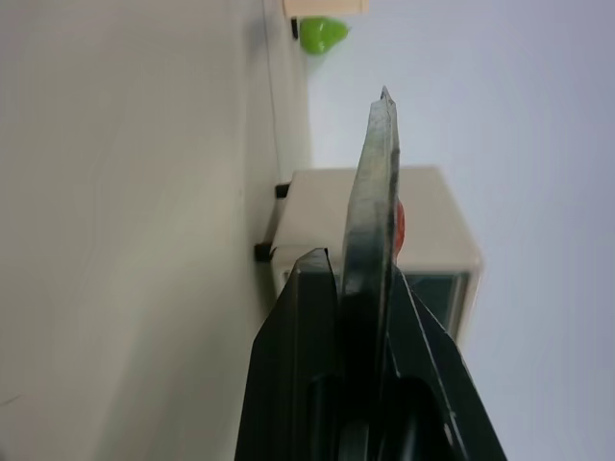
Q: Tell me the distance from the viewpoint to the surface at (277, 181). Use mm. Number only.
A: 330
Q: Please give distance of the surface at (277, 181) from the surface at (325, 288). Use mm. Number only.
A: 268
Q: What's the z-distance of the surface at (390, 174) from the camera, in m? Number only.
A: 0.066
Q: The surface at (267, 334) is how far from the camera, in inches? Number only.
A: 2.7
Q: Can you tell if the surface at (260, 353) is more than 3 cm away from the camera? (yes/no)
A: yes
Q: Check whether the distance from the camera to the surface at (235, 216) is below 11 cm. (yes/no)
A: no
